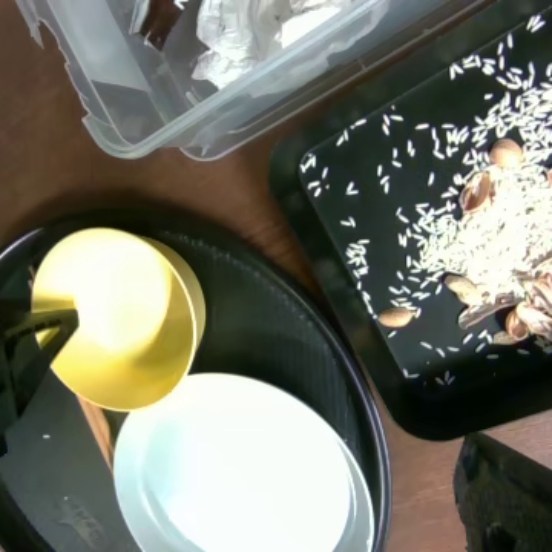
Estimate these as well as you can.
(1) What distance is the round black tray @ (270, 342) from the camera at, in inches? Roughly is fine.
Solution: Roughly 13 in.
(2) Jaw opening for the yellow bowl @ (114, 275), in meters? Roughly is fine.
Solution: Roughly 0.11 m.
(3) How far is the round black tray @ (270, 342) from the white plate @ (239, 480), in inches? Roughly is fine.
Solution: Roughly 4 in.
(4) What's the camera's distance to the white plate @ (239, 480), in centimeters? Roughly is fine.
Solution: Roughly 35 cm.
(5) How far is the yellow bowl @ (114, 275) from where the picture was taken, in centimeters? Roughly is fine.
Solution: Roughly 35 cm.
